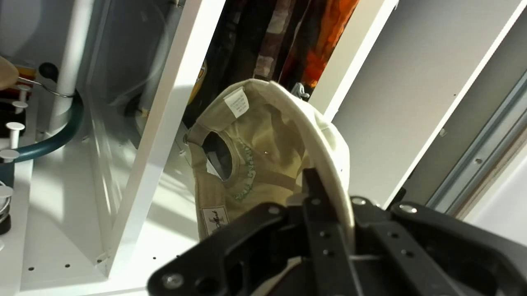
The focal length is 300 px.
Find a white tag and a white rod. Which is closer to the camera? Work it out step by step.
White tag: pixel (236, 102), depth ≈ 19.2 cm
White rod: pixel (77, 21), depth ≈ 44.5 cm
Depths: 19.2 < 44.5
Answer: white tag
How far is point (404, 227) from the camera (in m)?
0.110
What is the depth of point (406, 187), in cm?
60.6
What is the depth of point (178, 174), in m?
0.595
